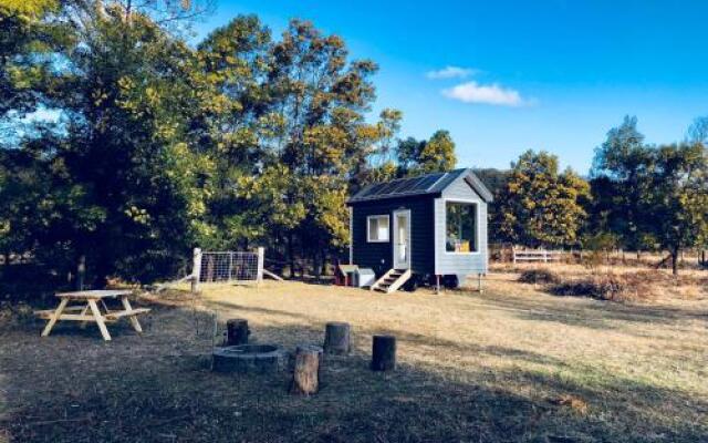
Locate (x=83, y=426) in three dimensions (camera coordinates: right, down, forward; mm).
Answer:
(-2415, 1832, 4520)

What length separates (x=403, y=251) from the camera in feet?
64.7

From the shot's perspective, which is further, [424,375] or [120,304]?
[120,304]

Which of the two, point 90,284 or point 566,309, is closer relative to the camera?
point 566,309

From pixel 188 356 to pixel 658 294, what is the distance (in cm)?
1542

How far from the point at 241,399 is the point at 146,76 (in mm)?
10434

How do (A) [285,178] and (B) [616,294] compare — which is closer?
(B) [616,294]

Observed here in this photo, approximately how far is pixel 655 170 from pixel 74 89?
34.7 metres

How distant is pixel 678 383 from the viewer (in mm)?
6105

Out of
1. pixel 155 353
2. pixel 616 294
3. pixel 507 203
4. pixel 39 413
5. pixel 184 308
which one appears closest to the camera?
pixel 39 413

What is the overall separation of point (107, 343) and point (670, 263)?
1463 inches

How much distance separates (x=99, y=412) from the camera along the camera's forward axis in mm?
4887

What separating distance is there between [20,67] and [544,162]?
36760 millimetres

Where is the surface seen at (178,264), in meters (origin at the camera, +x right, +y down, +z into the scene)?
(-6.20, 1.51, 17.89)

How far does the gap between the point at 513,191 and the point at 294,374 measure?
3665 centimetres

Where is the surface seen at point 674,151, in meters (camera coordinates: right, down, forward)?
(20.70, -4.54, 32.72)

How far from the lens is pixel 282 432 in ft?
14.5

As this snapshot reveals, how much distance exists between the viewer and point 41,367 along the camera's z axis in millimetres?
6723

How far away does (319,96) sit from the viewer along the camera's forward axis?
2589 centimetres

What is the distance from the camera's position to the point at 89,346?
26.5 feet

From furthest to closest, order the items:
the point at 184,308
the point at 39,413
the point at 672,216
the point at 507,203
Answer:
the point at 507,203 > the point at 672,216 > the point at 184,308 > the point at 39,413

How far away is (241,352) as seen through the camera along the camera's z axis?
6.87 m

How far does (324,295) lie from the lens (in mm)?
16641
